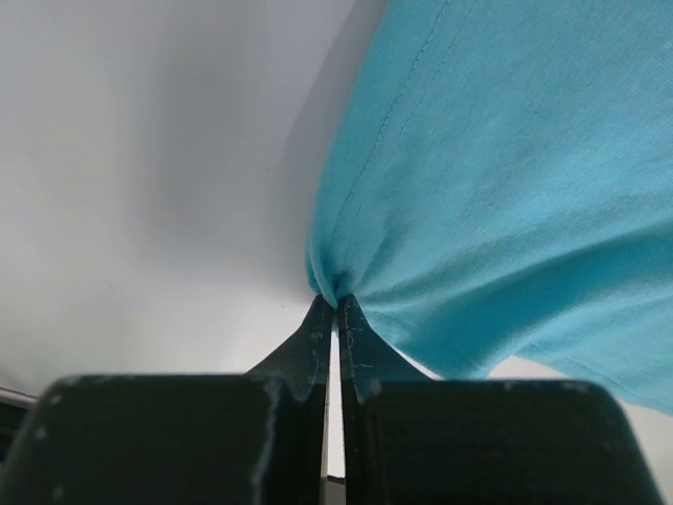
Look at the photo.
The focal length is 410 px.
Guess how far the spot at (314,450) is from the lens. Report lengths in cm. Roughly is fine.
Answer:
It's about 6 cm away.
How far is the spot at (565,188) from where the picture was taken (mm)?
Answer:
I'd say 117 mm.
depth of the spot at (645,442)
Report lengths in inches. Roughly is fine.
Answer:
About 8 in.
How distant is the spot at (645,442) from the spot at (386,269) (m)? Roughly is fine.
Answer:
0.18 m or so.
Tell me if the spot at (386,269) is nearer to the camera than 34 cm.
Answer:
Yes.
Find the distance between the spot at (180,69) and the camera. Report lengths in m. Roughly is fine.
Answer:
The depth is 0.10 m.
